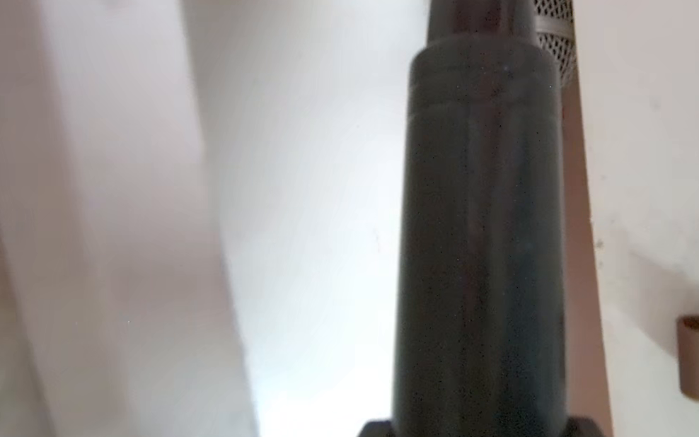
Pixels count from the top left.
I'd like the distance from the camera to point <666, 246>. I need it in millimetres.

Point <666, 246> sits about 126 mm away.

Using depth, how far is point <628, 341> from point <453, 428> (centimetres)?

10.6 cm or so.

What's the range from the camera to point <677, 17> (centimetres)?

Point <677, 17> sits about 10.7 cm away.

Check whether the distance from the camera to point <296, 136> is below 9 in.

yes

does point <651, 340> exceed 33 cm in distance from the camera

no

